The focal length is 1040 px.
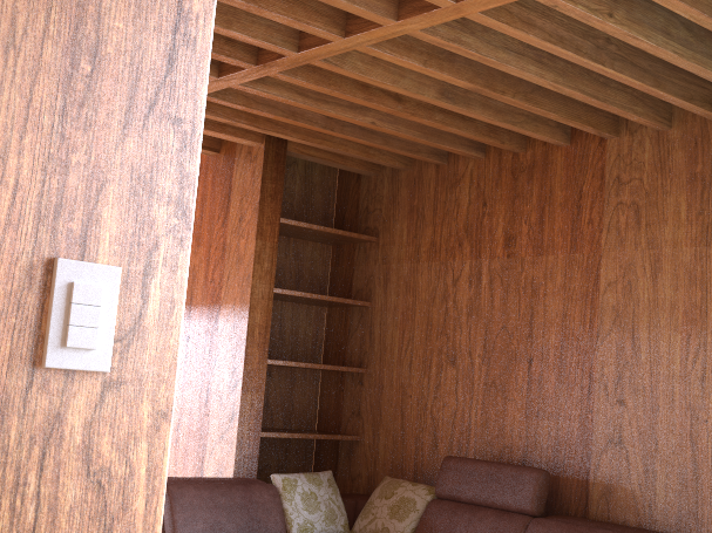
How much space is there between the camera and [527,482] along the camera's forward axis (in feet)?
15.2

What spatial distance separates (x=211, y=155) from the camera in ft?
19.4

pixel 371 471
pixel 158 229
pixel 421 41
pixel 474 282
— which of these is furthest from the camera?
pixel 371 471

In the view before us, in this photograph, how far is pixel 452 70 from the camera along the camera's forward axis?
13.4 feet

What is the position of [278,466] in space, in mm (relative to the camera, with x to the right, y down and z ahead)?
(-445, 1153, 6011)

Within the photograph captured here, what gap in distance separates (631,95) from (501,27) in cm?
114

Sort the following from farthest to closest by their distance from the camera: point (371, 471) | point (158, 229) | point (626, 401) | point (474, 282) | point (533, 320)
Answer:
point (371, 471), point (474, 282), point (533, 320), point (626, 401), point (158, 229)

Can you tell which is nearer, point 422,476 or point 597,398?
point 597,398

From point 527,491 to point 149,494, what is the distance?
358 centimetres

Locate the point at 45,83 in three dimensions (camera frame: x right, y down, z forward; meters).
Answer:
(-0.36, -0.21, 1.20)

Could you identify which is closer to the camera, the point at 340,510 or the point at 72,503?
the point at 72,503

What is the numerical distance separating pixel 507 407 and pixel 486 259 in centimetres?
77

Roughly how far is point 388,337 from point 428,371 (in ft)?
1.24

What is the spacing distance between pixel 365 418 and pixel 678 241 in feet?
7.10

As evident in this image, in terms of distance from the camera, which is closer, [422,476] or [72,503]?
[72,503]

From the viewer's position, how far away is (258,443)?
5.42 m

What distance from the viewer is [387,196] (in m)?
5.99

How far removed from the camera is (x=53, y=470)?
1186mm

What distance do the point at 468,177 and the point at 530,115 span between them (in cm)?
75

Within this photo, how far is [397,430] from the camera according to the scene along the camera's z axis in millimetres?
5664

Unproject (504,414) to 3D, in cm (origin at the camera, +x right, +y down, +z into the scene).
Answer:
(73, 72, 510)

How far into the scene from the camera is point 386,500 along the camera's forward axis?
5140mm

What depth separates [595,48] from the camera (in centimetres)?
378
